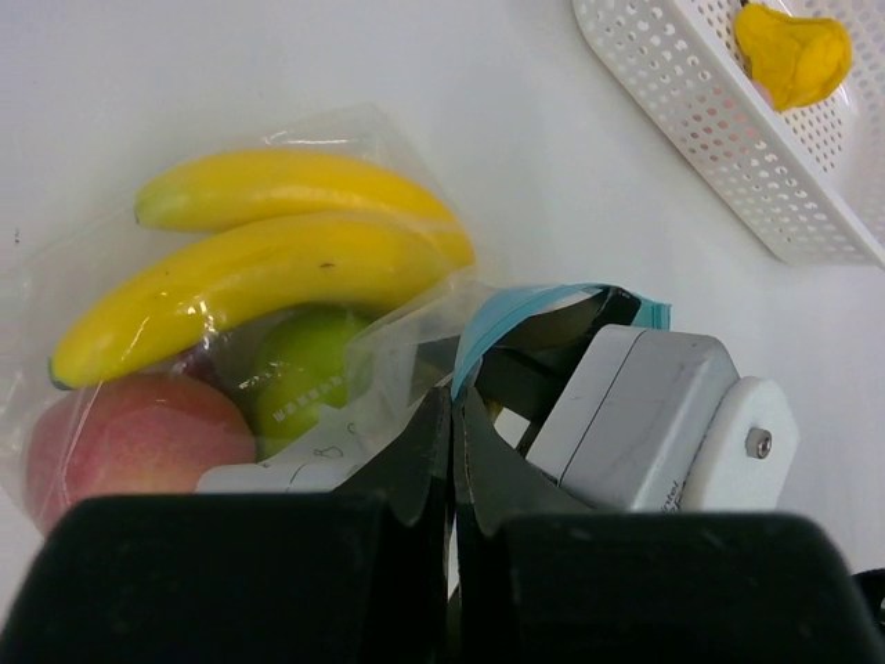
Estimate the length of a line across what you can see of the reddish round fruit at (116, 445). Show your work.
True size ~ 8.2 cm
Edges: (26, 470), (237, 412)
Size in pixels = sqrt((237 - 26)**2 + (470 - 412)**2) = 219 px
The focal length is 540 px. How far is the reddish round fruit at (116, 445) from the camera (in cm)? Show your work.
Depth = focal length * true size / size in pixels = 540 * 8.2 / 219 = 20.2 cm
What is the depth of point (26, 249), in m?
0.227
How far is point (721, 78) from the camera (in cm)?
30.3
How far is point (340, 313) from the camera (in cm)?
22.9
